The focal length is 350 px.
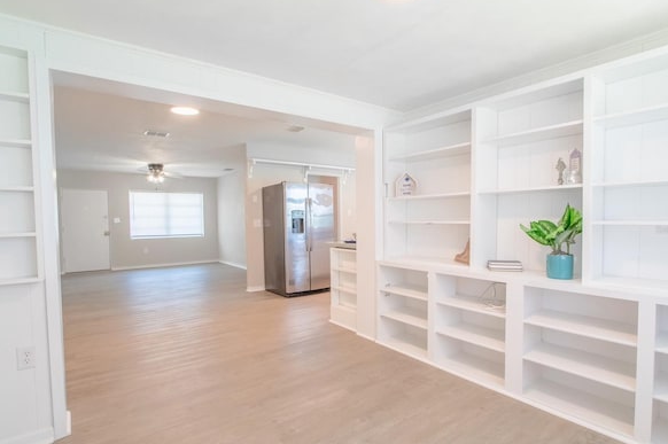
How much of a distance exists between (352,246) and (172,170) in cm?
580

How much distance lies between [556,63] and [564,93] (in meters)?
0.24

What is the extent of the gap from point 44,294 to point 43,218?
0.42 meters

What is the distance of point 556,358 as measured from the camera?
2.36m

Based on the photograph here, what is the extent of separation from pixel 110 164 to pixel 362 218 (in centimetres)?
622

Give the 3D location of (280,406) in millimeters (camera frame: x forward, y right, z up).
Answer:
(2346, -358, -1240)

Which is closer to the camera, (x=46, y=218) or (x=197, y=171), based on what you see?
(x=46, y=218)

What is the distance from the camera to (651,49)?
2121mm

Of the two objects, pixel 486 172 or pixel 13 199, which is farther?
pixel 486 172

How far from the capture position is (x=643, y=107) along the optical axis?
2.17 meters

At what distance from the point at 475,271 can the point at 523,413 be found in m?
0.97

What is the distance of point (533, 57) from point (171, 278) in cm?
713

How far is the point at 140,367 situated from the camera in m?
2.94

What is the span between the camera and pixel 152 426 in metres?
2.12

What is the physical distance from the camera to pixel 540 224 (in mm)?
2374

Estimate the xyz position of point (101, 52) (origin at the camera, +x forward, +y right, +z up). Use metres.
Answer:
(2.11, -1.38, 1.01)

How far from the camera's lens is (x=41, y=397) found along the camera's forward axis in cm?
197

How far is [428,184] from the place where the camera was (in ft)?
11.6

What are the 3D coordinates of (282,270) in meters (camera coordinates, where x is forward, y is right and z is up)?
(5.53, -0.80, -0.76)

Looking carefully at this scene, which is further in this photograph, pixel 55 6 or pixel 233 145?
pixel 233 145

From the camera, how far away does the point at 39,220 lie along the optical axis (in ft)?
6.28

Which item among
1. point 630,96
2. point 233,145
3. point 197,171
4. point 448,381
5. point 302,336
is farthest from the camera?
point 197,171

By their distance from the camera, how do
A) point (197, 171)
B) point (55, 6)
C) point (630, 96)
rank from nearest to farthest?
point (55, 6), point (630, 96), point (197, 171)
